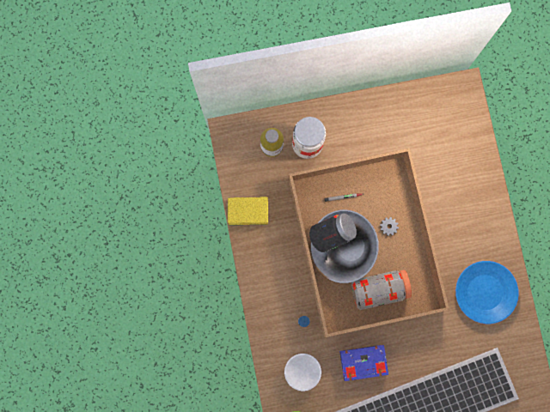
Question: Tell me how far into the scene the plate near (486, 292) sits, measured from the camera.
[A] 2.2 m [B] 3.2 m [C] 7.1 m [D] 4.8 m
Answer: [A]

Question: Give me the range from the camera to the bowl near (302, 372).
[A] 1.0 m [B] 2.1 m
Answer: [B]

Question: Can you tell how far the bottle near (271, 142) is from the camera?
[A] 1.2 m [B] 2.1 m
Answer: [B]

